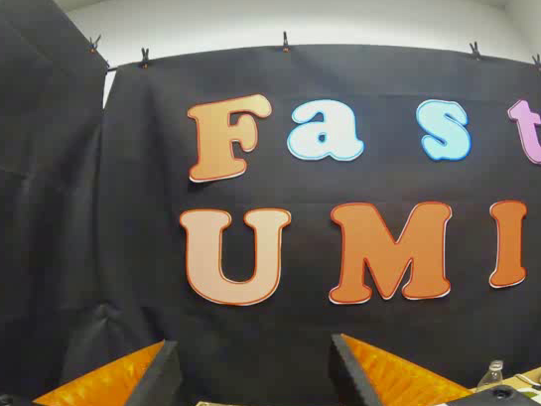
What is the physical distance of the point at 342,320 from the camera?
780 millimetres

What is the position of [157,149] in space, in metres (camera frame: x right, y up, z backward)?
(-0.372, 0.202, -0.987)

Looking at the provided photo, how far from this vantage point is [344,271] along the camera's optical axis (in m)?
0.807

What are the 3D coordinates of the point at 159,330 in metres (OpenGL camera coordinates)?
(-0.326, -0.436, -0.841)

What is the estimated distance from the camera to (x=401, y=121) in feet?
2.964

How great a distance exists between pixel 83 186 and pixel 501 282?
1307 mm

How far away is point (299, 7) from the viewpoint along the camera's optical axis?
1.869 m

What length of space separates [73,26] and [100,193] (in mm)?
639

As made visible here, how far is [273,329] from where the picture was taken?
79.9 cm

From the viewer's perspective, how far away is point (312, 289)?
0.810 metres

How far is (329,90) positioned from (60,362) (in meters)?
1.206

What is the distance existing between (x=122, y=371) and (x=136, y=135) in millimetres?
1018

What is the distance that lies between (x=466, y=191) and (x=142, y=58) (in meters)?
1.313

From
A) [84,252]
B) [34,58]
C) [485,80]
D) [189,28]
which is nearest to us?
[34,58]

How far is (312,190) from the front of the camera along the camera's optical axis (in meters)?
0.881

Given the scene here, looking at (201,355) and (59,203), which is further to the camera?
(201,355)

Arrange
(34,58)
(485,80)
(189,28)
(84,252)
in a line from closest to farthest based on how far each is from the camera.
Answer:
(34,58) → (84,252) → (485,80) → (189,28)

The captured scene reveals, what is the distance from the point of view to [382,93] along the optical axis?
37.03 inches

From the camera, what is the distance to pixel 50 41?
0.605 metres

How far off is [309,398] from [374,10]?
102.83 inches

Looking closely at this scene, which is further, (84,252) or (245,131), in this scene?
(245,131)

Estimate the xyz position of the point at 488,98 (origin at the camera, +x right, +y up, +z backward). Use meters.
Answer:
(0.799, 0.418, -0.889)

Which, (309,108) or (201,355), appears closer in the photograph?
(201,355)
